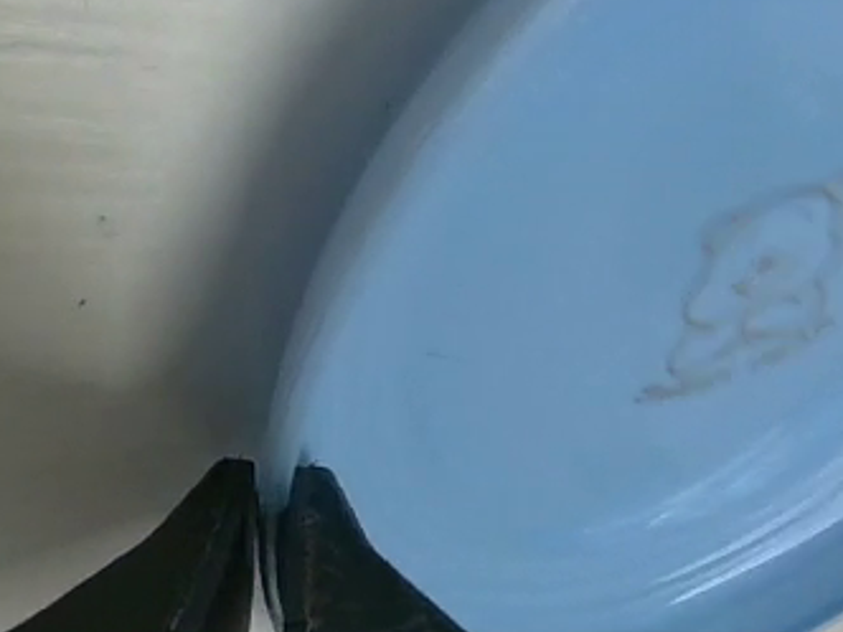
1. Does the light blue plate @ 727,275 appear on the right-hand side relative to the gripper?
Yes.
2. What is the depth gap between the gripper fingertips and the light blue plate @ 727,275, along the approach direction only?
~3.9 cm.
